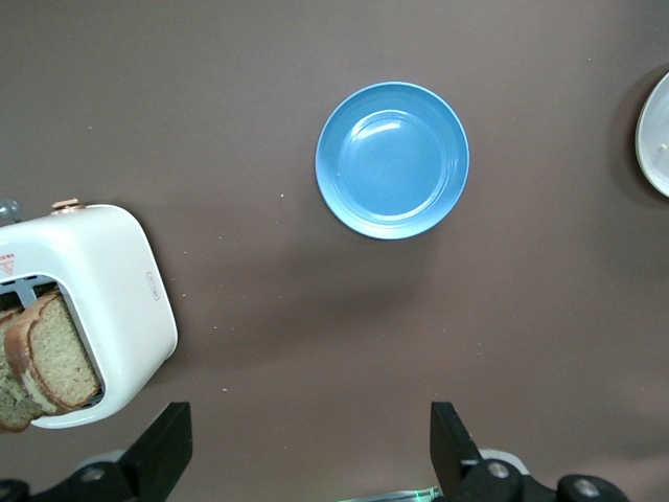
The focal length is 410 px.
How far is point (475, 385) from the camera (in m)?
0.627
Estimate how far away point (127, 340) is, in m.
0.441
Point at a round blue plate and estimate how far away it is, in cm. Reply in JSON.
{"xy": [393, 149], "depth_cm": 53.3}
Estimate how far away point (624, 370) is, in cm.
63.1
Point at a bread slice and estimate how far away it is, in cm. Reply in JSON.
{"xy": [47, 358], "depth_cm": 36.6}
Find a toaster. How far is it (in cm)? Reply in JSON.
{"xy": [87, 250], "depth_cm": 41.3}
